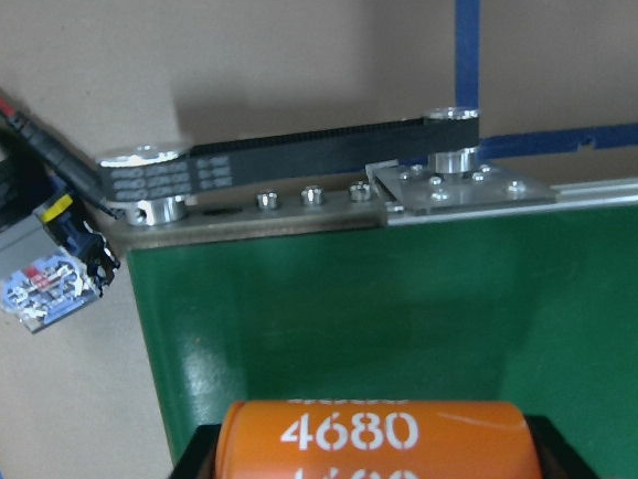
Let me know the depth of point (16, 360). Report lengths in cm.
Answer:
27.0
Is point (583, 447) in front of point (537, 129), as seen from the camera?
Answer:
yes
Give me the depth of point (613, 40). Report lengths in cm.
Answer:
23.7
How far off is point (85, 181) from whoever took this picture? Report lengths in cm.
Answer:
22.3
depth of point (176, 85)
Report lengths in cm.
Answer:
23.5
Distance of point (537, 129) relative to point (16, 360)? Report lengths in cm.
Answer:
29.0
